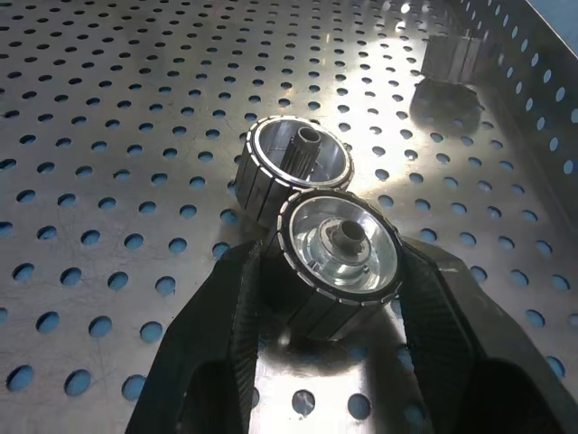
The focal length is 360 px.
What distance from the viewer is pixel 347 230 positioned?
9.9 cm

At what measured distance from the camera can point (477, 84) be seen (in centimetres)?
22.3

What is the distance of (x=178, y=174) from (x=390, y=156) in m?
0.099

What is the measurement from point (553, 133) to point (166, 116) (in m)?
0.193

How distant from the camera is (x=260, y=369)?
0.100 metres

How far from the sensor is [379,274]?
9.7 cm

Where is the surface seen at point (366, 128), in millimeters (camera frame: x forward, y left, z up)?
(185, -40, 48)

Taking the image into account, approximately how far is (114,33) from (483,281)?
10.01 inches

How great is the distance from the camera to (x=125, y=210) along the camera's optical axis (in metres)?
0.133

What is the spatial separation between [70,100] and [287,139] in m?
0.121

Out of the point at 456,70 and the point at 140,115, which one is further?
the point at 456,70

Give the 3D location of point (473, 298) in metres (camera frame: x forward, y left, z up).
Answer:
(0.071, -0.037, -0.016)

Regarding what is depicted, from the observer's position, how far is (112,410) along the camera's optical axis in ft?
0.297

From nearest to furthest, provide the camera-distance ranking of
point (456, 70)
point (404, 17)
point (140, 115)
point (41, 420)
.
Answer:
point (41, 420)
point (140, 115)
point (456, 70)
point (404, 17)

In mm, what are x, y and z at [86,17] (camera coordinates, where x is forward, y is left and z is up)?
(236, 138, 138)

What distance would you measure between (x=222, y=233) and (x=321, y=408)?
0.067 metres

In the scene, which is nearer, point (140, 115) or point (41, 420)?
point (41, 420)

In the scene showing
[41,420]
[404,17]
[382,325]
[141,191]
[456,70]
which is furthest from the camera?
[404,17]

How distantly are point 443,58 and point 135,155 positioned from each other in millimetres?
189

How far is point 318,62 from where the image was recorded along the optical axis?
8.99 inches

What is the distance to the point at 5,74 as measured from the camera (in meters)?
0.186

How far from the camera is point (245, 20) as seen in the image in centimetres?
25.7

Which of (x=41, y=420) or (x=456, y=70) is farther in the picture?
(x=456, y=70)
